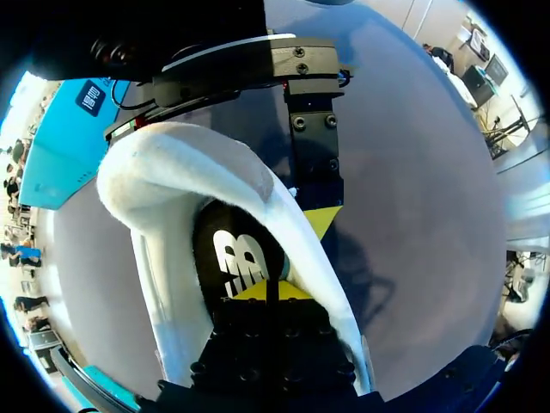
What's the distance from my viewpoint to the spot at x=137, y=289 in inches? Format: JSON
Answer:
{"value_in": 5.8}
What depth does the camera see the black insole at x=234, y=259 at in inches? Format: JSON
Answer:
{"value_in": 4.0}
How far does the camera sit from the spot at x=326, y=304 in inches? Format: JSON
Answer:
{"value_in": 2.7}
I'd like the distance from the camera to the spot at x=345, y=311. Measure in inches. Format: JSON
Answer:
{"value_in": 2.6}
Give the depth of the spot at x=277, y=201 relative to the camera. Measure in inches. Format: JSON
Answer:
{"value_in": 2.2}
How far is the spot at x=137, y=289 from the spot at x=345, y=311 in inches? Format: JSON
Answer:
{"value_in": 8.1}
